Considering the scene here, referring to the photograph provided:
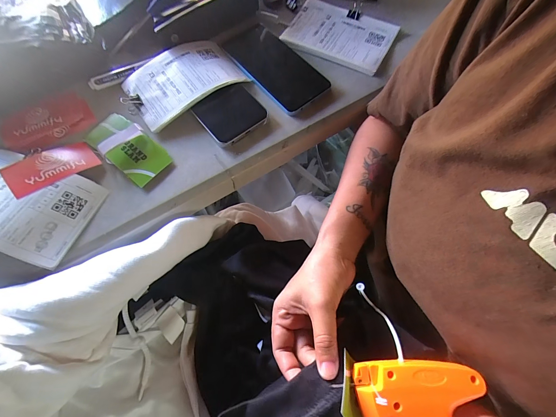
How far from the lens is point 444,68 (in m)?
0.224

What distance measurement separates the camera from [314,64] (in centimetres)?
37.6

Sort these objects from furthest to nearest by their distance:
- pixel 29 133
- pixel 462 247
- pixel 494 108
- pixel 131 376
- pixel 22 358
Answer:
pixel 29 133 → pixel 131 376 → pixel 22 358 → pixel 462 247 → pixel 494 108

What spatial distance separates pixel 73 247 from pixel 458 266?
1.229 ft

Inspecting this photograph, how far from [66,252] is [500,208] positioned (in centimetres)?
39.6

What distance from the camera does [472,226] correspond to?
19.3 centimetres

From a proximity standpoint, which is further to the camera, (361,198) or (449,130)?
(361,198)

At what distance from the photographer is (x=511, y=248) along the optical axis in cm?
17.5

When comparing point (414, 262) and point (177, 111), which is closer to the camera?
point (414, 262)

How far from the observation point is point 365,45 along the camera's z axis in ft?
1.278

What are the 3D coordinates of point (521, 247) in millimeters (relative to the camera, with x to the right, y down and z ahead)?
(159, 25, 171)

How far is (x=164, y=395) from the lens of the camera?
29.1 centimetres

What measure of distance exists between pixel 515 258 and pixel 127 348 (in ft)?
1.237

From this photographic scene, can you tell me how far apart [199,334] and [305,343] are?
0.414 feet

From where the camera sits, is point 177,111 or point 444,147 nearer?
point 444,147

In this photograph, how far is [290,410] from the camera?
8.91 inches

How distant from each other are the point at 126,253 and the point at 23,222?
0.105 metres

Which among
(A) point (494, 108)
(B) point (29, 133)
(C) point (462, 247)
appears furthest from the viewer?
(B) point (29, 133)

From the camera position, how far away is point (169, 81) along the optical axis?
1.127 feet

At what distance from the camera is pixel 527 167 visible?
6.34 inches

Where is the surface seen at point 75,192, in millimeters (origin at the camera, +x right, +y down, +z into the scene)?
(-227, -17, 294)

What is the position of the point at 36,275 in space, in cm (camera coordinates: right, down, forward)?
(-25.1, 6.9, 27.2)

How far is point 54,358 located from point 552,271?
0.416 metres
